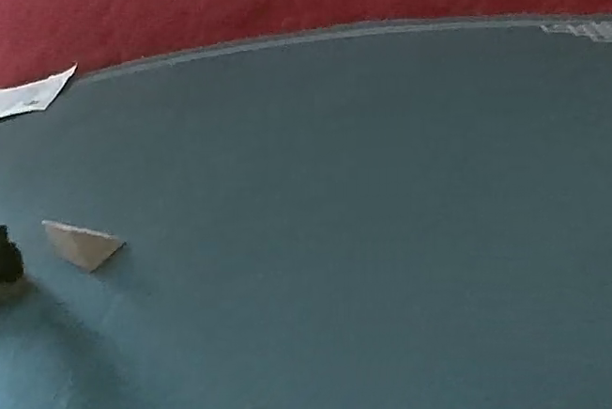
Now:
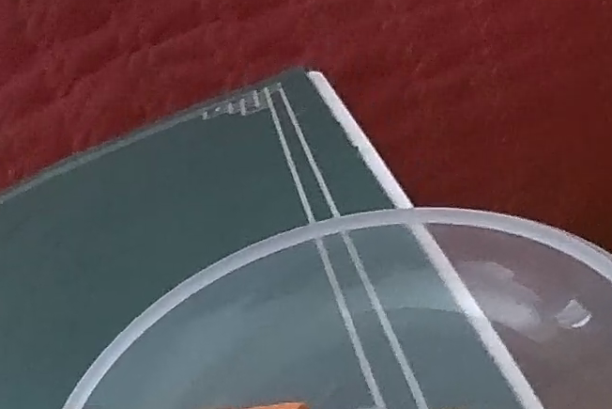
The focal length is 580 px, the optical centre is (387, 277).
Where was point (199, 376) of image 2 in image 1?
out of view
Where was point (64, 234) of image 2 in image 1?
[408, 97]
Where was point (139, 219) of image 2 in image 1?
[517, 108]
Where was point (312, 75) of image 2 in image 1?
out of view
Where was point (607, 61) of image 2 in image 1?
out of view
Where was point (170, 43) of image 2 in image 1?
out of view
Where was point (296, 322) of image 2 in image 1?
out of view
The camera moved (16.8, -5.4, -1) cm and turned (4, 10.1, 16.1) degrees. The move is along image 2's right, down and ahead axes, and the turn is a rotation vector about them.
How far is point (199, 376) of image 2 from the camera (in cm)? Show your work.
Match in image 1: out of view, so can't triangulate
Estimated depth: about 22.7 cm
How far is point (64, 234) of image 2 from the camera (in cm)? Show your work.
Match in image 1: (408, 97)
Lens distortion: too large to triangulate
Estimated depth: about 40.1 cm
